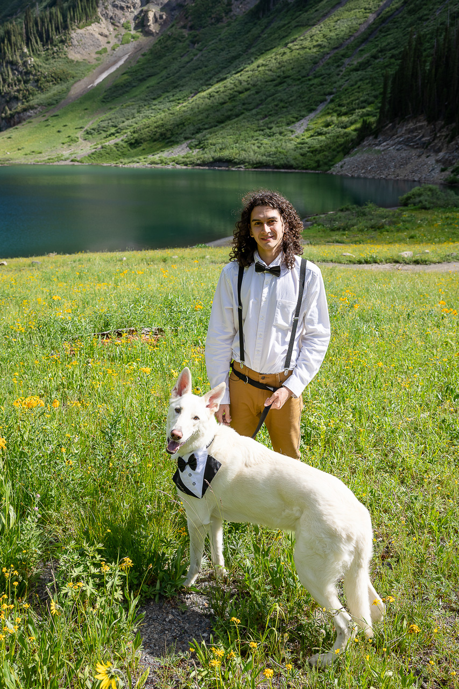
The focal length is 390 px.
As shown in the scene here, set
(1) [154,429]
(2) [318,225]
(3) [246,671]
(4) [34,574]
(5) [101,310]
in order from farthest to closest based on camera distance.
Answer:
1. (2) [318,225]
2. (5) [101,310]
3. (1) [154,429]
4. (4) [34,574]
5. (3) [246,671]

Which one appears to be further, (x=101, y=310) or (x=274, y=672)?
(x=101, y=310)

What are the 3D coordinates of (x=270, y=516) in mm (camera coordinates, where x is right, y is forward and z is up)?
(274, 2646, -1152)

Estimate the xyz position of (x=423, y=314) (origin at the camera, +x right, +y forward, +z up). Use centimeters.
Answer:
(453, 921, 71)

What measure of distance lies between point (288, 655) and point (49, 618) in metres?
1.52

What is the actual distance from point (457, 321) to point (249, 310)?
7.11m

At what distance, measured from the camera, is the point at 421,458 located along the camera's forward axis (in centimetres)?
428

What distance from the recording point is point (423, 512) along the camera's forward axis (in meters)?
3.60

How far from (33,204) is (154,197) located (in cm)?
1634

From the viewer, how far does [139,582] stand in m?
2.91

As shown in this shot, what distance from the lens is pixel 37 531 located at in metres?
2.89

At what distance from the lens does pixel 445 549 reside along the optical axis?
316 cm

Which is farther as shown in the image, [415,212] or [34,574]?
[415,212]

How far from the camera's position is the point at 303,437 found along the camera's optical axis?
4645 millimetres

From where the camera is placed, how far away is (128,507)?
129 inches

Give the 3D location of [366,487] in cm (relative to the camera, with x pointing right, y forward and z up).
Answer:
(130, 373, -136)

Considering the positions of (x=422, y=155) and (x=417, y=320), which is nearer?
(x=417, y=320)

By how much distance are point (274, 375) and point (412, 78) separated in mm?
98688

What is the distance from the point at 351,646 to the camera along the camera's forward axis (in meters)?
2.41

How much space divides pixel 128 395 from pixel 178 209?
47042 millimetres

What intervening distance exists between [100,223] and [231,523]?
4232 cm

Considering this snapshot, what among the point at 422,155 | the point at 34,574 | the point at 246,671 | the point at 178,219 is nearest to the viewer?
the point at 246,671

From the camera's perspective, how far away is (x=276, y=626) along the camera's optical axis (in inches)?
101
